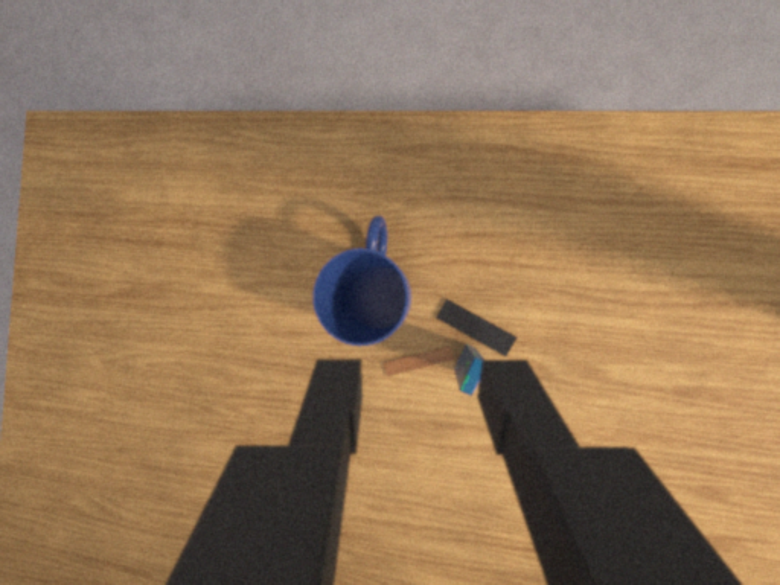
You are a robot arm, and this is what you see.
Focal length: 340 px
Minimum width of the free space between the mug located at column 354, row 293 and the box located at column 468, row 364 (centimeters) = 6.4
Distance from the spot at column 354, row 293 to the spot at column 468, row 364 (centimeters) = 14.5
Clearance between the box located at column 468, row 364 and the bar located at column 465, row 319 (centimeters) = 0.7
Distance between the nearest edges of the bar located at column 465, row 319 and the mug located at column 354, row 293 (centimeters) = 2.9
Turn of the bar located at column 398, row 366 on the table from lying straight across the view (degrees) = 15
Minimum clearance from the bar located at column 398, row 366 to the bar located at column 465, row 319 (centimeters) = 1.8
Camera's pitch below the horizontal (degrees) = 82
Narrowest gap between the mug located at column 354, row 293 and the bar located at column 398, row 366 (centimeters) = 3.4
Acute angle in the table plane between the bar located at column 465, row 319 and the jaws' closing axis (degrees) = 29
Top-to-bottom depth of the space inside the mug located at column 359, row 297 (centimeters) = 8.7
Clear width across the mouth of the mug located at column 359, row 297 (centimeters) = 7.5
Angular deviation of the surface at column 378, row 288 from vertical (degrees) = 90
